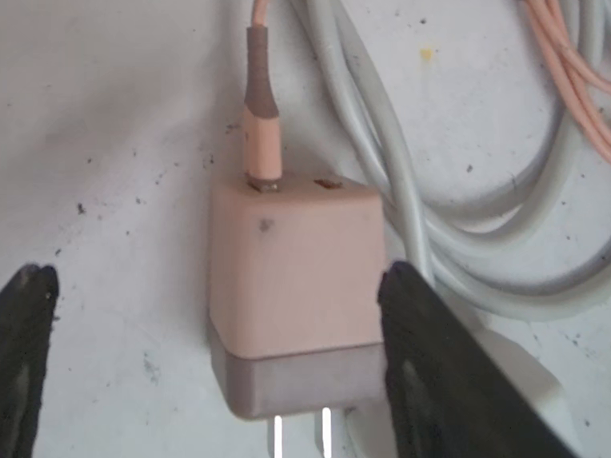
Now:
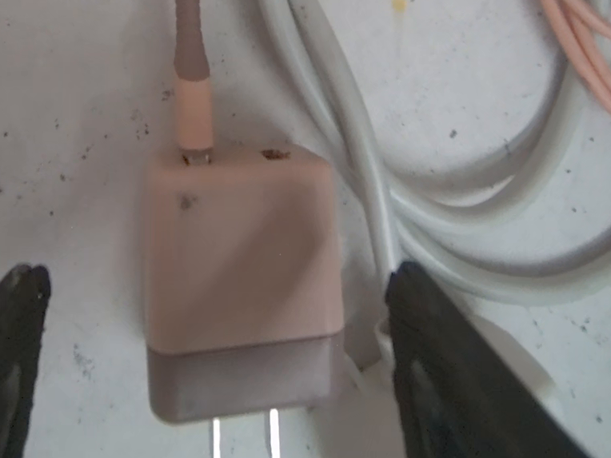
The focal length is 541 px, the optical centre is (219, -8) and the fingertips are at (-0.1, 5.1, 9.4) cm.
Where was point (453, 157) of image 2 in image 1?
[469, 189]
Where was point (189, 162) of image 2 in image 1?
[260, 190]
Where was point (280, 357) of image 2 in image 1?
[339, 362]
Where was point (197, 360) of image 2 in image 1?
[271, 364]
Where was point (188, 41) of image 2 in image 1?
[259, 83]
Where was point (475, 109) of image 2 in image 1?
[488, 147]
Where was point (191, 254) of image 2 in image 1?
[266, 271]
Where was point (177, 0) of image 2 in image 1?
[248, 47]
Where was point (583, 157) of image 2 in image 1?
[576, 191]
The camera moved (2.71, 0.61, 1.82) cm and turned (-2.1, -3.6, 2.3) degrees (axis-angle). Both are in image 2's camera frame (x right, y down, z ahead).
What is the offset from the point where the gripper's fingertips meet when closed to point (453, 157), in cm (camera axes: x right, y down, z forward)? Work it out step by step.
Match in image 1: (469, 189)
Lens distortion: small
Corrected for the turn = (469, 189) rotated by (2.1, 3.6, -2.3) degrees = (516, 162)
Shift in x = 516 − 453 = 63 px
Pixels from centre = 516 − 219 = 297 px
Depth = (focal length × move right − pixels from centre × move ahead) / shift = (541 × 2.71 − 297 × 1.82) / 63 = (1466.11 − 540.54) / 63 = 925.57 / 63 = 14.7 cm
Right of the camera ≈ 6.4 cm
Down from the camera ≈ 4.2 cm
From the fingertips = (right, down, depth) − fingertips = (6.4, 4.2, 14.7) − (-0.1, 5.1, 9.4) = (6.5, -0.9, 5.3) cm
Between the fingers? no
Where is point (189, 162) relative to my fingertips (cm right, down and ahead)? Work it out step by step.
Match in image 1: (260, 190)
Lens distortion: small
Corrected for the turn = (260, 190) rotated by (2.1, 3.6, -2.3) degrees = (301, 167)
Shift in x = 301 − 189 = 112 px
Pixels from centre = 301 − 219 = 82 px
Depth = (focal length × move right − pixels from centre × move ahead) / shift = (541 × 2.71 − 82 × 1.82) / 112 = (1466.11 − 149.24) / 112 = 1316.87 / 112 = 11.8 cm
Right of the camera ≈ -0.7 cm
Down from the camera ≈ 3.5 cm
From the fingertips = (right, down, depth) − fingertips = (-0.7, 3.5, 11.8) − (-0.1, 5.1, 9.4) = (-0.6, -1.6, 2.4) cm
Between the fingers? no
